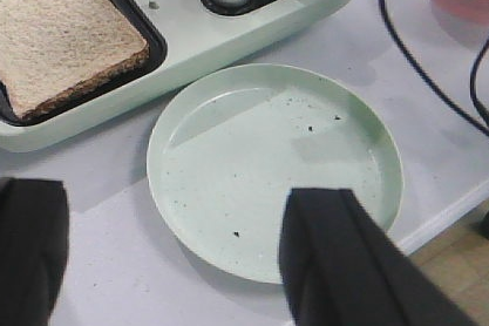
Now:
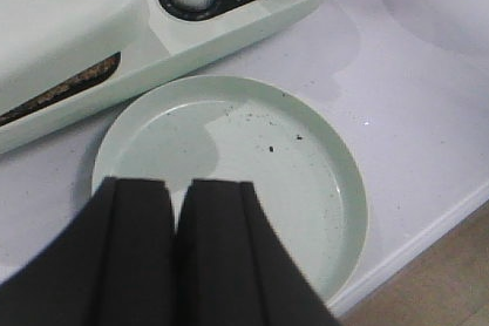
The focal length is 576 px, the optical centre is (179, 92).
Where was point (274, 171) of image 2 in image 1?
[314, 148]
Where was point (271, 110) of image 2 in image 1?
[309, 95]
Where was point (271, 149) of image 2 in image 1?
[310, 129]
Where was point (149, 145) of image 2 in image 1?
[197, 130]
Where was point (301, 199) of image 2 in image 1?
[340, 173]
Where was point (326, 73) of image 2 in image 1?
[362, 60]
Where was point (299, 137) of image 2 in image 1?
[337, 118]
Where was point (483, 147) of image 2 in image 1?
out of view
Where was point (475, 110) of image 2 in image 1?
out of view
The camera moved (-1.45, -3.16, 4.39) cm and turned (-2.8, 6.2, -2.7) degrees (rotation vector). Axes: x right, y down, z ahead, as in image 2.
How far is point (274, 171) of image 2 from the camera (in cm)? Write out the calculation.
Match in image 1: (314, 148)
Lens distortion: small
With the camera's turn undone = (314, 148) rotated by (2.8, -6.2, 2.7) degrees = (247, 124)
Parallax in y = 124 - 171 = -47 px
Pixels from centre = 124 - 92 = 32 px
Depth = (focal length * move down - pixels from centre * move ahead) / parallax = (576 * (-3.16) - 32 * 4.39) / (-47) = (-1820.16 - 140.48) / (-47) = -1960.64 / (-47) = 41.7 cm
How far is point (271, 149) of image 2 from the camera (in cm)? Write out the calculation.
Match in image 1: (310, 129)
Lens distortion: small
With the camera's turn undone = (310, 129) rotated by (2.8, -6.2, 2.7) degrees = (244, 105)
Parallax in y = 105 - 149 = -44 px
Pixels from centre = 105 - 92 = 13 px
Depth = (focal length * move down - pixels from centre * move ahead) / parallax = (576 * (-3.16) - 13 * 4.39) / (-44) = (-1820.16 - 57.07) / (-44) = -1877.23 / (-44) = 42.7 cm
